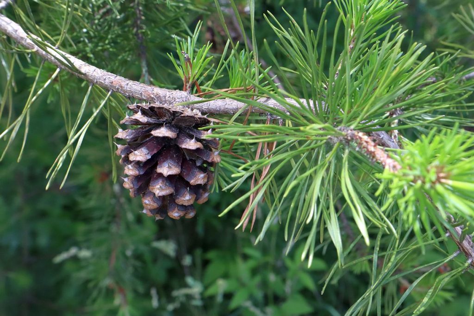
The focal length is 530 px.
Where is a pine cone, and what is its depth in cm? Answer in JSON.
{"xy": [167, 158], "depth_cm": 24.3}
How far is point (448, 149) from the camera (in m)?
0.181
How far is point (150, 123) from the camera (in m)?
0.242
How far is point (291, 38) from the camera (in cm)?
24.3
